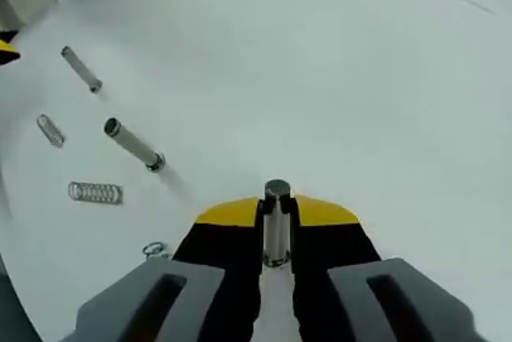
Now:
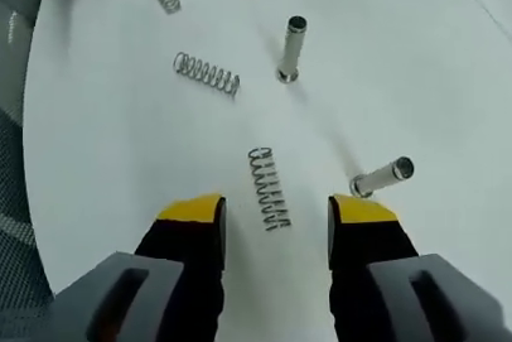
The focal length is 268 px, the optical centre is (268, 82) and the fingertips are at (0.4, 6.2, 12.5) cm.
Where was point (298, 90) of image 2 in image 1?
[170, 172]
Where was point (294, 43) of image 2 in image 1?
[124, 143]
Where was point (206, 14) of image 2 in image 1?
[84, 135]
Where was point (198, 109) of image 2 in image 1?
[101, 222]
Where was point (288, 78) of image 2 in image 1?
[157, 166]
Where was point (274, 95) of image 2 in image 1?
[152, 186]
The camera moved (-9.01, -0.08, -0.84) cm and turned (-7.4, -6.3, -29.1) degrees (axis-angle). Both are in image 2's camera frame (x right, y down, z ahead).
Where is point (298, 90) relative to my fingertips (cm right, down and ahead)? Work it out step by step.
Match in image 1: (170, 172)
Lens distortion: too large to triangulate
Estimated depth ~ 19.5 cm
Right of the camera = (x - centre x) * depth / focal length = (298 - 268) * 19.5 / 268 = 2.2 cm
Down from the camera = (y - centre y) * depth / focal length = (90 - 82) * 19.5 / 268 = 0.6 cm
Offset = (right, down, depth) - fingertips = (2.2, 0.6, 19.5) - (0.4, 6.2, 12.5) = (1.8, -5.6, 7.0) cm
Between the fingers? no
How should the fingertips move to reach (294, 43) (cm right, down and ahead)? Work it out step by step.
Match in image 1: (124, 143)
Lens distortion: too large to triangulate
Estimated depth ~ 16.2 cm
Right of the camera = (x - centre x) * depth / focal length = (294 - 268) * 16.2 / 268 = 1.6 cm
Down from the camera = (y - centre y) * depth / focal length = (43 - 82) * 16.2 / 268 = -2.4 cm
Offset = (right, down, depth) - fingertips = (1.6, -2.4, 16.2) - (0.4, 6.2, 12.5) = (1.2, -8.6, 3.7) cm
Between the fingers? no
